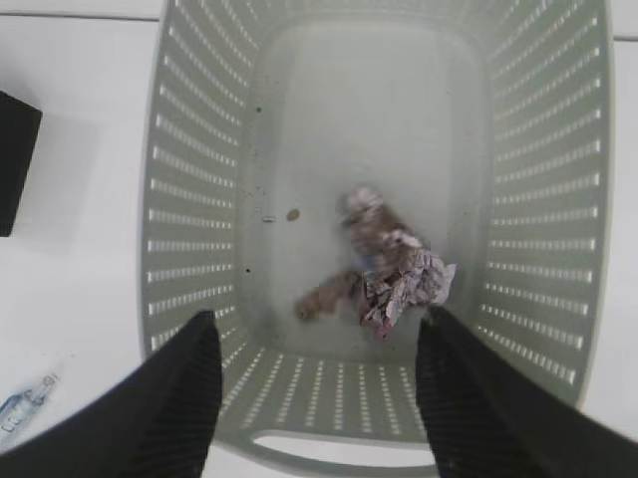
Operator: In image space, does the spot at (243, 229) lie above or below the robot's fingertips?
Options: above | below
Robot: above
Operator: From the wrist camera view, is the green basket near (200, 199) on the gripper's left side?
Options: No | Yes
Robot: Yes
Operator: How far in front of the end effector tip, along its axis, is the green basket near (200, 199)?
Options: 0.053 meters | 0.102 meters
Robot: 0.102 meters
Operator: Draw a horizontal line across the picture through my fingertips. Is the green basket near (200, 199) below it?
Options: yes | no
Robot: no
